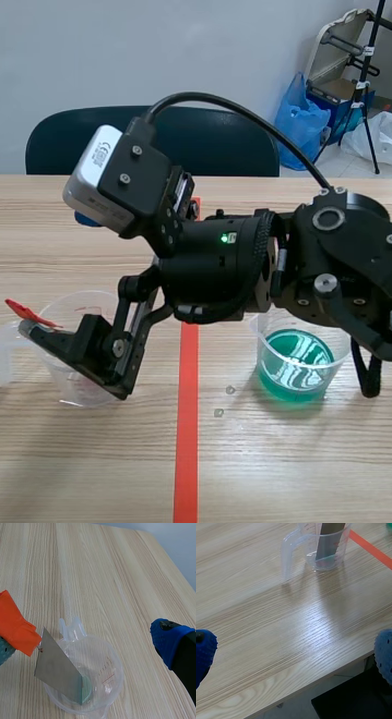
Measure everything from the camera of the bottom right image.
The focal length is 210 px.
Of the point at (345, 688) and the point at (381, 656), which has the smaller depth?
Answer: point at (381, 656)
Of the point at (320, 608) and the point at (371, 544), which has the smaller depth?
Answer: point at (320, 608)
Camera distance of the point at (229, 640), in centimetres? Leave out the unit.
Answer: 34.6
